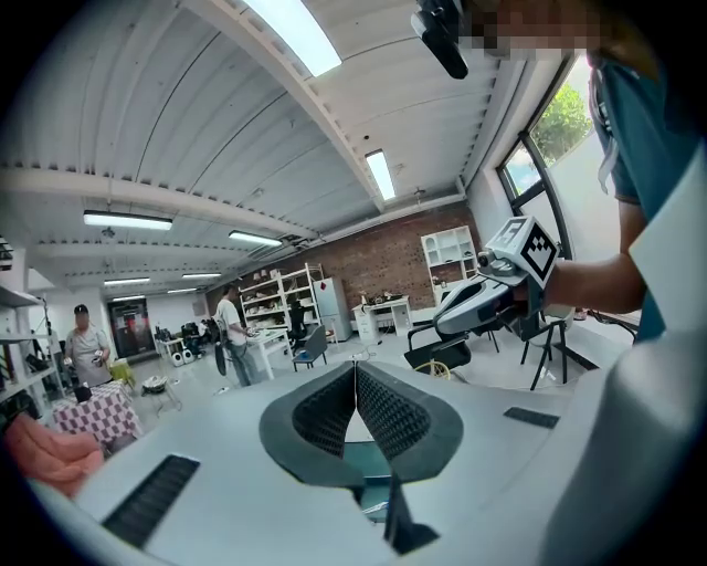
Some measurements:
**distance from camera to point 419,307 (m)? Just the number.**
6.35

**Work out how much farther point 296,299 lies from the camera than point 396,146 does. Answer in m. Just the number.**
4.13

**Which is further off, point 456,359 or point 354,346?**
point 354,346

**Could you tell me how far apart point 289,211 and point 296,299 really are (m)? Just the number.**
3.89

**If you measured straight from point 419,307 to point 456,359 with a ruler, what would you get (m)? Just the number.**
4.41

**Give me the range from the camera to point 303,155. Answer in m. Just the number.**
2.82

